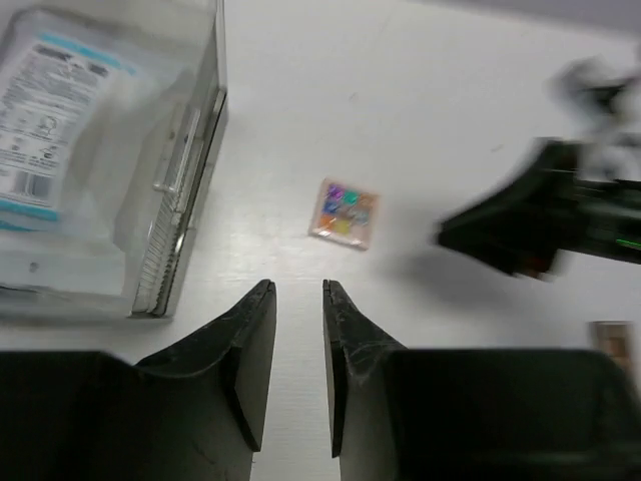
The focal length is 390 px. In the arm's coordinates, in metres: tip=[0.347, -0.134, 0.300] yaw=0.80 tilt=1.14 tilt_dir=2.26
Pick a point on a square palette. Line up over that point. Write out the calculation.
Square palette: at (343, 212)
Going straight down, the gripper lands at: (248, 322)
Gap right in the picture ≈ 0.105 m
Gap up in the picture ≈ 0.129 m
Picture right, in the arm's axes = (cos(yaw), sin(yaw)) = (cos(0.80), sin(0.80)) = (0.697, 0.717)
Picture up, in the arm's axes = (-sin(yaw), cos(yaw)) = (-0.717, 0.697)
Move = gap right · picture right + gap up · picture up = 0.105 · (0.697, 0.717) + 0.129 · (-0.717, 0.697) = (-0.019, 0.165) m
New position = tip + move = (0.347, -0.134) + (-0.019, 0.165) = (0.328, 0.031) m
Length of the move = √((-0.019)² + 0.165²) = 0.166 m
Lined up before the move (within 0.02 m)? 0.166 ≥ 0.02, so no
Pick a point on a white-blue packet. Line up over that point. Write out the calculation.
White-blue packet: at (51, 100)
Going straight down, the gripper lands at: (248, 322)
Gap right in the picture ≈ -0.139 m
Gap up in the picture ≈ 0.124 m
Picture right, in the arm's axes = (cos(yaw), sin(yaw)) = (cos(0.80), sin(0.80)) = (0.697, 0.717)
Picture up, in the arm's axes = (-sin(yaw), cos(yaw)) = (-0.717, 0.697)
Move = gap right · picture right + gap up · picture up = -0.139 · (0.697, 0.717) + 0.124 · (-0.717, 0.697) = (-0.186, -0.013) m
New position = tip + move = (0.347, -0.134) + (-0.186, -0.013) = (0.161, -0.147) m
Length of the move = √((-0.186)² + (-0.013)²) = 0.186 m
Lined up before the move (within 0.02 m)? 0.186 ≥ 0.02, so no
